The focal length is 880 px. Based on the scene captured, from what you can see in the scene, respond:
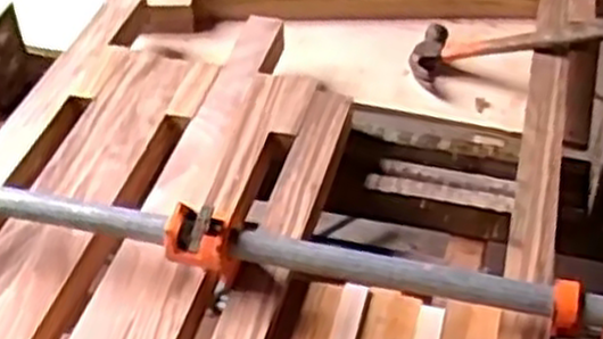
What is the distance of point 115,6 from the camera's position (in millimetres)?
1185

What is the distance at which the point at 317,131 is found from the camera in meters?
0.976

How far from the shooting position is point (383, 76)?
1.188 m

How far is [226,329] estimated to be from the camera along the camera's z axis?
0.744m

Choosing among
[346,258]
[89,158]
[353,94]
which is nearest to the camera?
[346,258]

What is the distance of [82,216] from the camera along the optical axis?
78.9cm

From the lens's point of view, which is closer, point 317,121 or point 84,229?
point 84,229

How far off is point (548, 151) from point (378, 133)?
20.5 centimetres

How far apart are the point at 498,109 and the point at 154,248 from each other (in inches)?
20.38

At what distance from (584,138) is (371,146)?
0.892ft

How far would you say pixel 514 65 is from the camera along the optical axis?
1136 millimetres

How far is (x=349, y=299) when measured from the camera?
791 mm

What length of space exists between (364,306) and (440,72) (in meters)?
0.464

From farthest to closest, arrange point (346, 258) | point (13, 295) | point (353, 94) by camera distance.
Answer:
point (353, 94) → point (13, 295) → point (346, 258)

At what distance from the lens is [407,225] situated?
0.968 m

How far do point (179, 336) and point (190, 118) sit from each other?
32.3cm

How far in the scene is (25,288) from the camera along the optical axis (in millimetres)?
809

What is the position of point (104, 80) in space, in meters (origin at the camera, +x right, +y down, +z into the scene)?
(-0.232, -0.105, 1.077)

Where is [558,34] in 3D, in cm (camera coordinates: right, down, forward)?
(32.1, -16.9, 108.1)

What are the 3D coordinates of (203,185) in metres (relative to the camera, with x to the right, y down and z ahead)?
(-0.101, 0.018, 0.924)

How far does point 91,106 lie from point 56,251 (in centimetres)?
22.8

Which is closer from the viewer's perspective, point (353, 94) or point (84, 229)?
point (84, 229)
